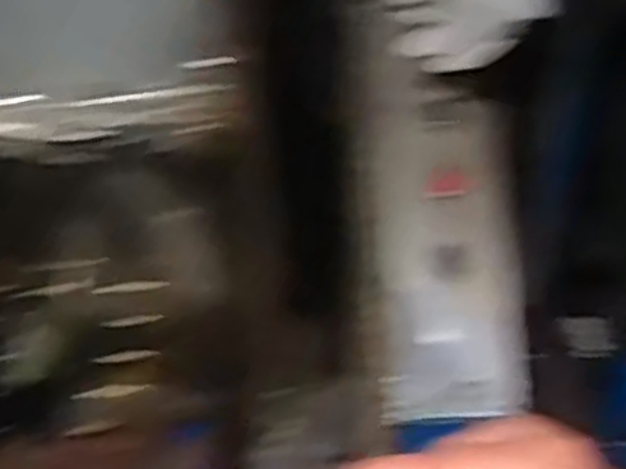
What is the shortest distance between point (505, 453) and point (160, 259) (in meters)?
0.875

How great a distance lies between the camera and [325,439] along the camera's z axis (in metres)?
1.245

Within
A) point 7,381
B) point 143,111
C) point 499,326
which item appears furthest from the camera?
point 499,326

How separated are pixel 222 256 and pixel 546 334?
1.398ft

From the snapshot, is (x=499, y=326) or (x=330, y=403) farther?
(x=330, y=403)

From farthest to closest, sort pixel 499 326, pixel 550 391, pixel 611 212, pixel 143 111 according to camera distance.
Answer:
pixel 611 212 > pixel 550 391 > pixel 499 326 > pixel 143 111

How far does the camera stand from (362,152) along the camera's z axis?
4.041 ft

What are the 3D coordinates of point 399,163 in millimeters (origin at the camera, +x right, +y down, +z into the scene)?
(114, -93, 1249)

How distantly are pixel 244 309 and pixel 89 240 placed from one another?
24.7 cm

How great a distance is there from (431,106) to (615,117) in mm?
233

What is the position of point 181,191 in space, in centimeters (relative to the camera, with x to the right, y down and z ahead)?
(-12.5, -4.1, 89.1)

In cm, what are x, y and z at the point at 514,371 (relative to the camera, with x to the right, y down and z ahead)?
(22.2, 15.2, 104.5)

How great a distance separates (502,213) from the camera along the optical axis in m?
1.070

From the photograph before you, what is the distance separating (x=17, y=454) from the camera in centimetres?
93.9

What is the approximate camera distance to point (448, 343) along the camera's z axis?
1.057m

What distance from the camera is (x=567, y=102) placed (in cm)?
114.7

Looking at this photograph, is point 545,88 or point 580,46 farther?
point 545,88

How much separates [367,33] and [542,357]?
45.2cm

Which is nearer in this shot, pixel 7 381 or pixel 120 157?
pixel 120 157

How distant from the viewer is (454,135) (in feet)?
3.942

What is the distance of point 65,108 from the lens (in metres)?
0.726

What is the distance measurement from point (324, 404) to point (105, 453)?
388 millimetres

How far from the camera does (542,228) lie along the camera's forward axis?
4.710ft
